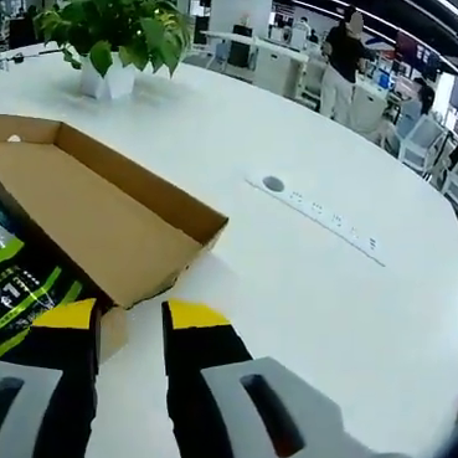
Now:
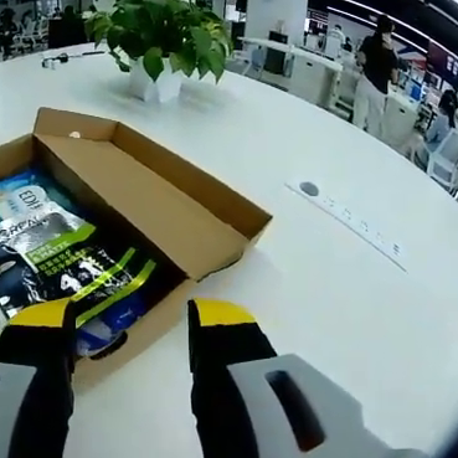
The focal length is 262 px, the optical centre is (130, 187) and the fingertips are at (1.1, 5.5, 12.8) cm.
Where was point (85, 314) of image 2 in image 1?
[4, 345]
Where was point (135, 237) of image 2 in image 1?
[59, 257]
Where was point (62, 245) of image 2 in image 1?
out of view
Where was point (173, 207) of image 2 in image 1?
[112, 216]
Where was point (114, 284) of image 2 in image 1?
[37, 310]
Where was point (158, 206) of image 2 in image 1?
[93, 216]
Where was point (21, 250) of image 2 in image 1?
out of view
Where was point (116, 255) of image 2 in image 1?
[42, 275]
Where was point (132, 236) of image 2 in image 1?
[56, 255]
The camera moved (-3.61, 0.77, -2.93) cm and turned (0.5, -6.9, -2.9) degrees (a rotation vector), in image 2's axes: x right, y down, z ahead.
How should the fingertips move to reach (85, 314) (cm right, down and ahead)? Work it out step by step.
In image 1: (4, 345)
Lens distortion: too large to triangulate
Depth by eye ≈ 17.4 cm
Right of the camera ≈ -3.3 cm
Down from the camera ≈ 9.4 cm
From the fingertips = (right, down, depth) - fingertips = (-3.3, 9.4, 17.4) - (1.1, 5.5, 12.8) = (-4.4, 3.9, 4.6) cm
Is that point where the fingertips would close? no
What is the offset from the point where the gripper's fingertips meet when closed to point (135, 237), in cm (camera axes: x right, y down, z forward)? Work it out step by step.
In image 1: (59, 257)
Lens distortion: small
Without the rotation = (59, 257) rotated by (-0.5, 6.9, 2.9) degrees = (88, 255)
Parallax in x = 88 - 135 = -47 px
Pixels from centre = 88 - 130 = -42 px
Depth = (focal length * move right - pixels from centre * move ahead) / parallax = (262 * (-3.61) - (-42) * (-2.93)) / (-47) = (-945.82 - 123.06) / (-47) = -1068.88 / (-47) = 22.7 cm
Right of the camera ≈ 0.5 cm
Down from the camera ≈ 4.5 cm
From the fingertips = (right, down, depth) - fingertips = (0.5, 4.5, 22.7) - (1.1, 5.5, 12.8) = (-0.6, -1.0, 9.9) cm
Is that point where the fingertips would close? no
